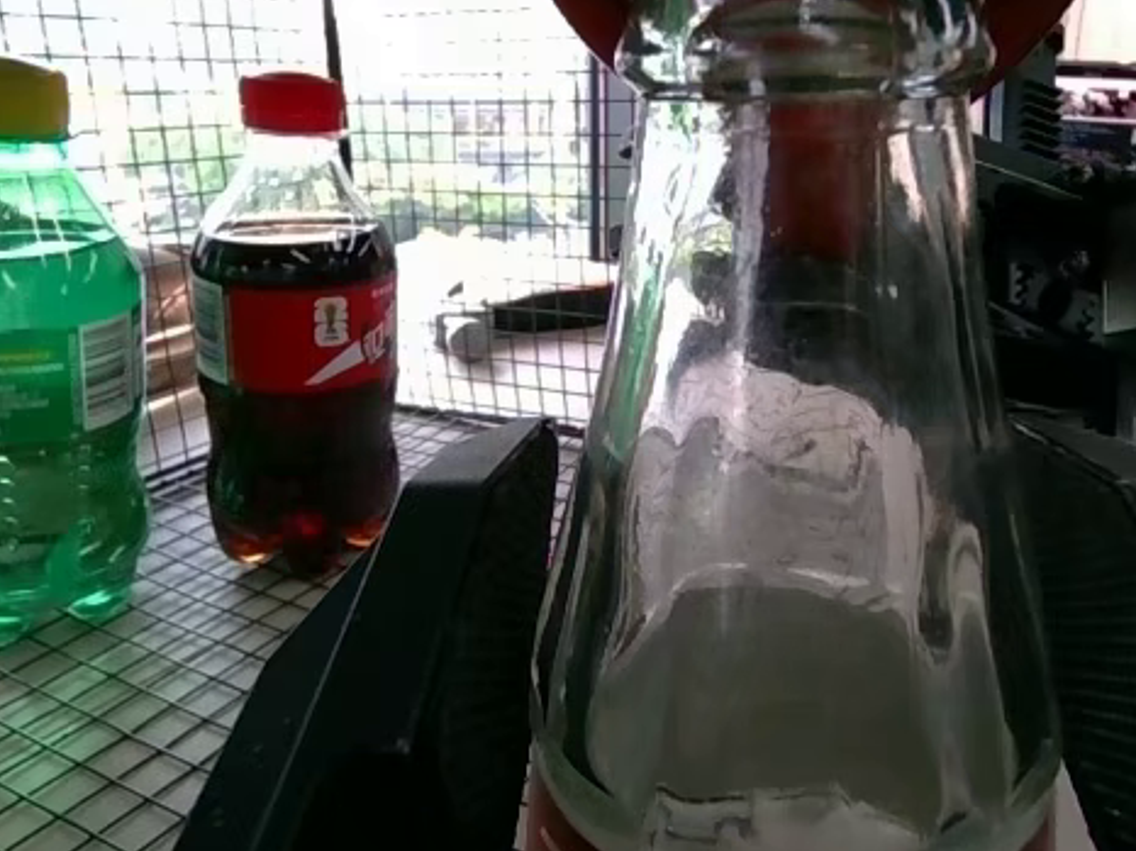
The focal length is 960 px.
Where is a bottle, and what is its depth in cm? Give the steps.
Position in the image: (28, 291)
Opposite edges: (30, 64), (30, 627)
Span in the image = 627 - 64 = 563 px
Actual span ~ 16.4 cm
Depth = focal length * actual span / span in the image = 960 * 16.4 / 563 = 28.0 cm
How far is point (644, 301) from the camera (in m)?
0.083
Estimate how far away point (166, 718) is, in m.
0.254
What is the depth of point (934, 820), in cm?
7.0
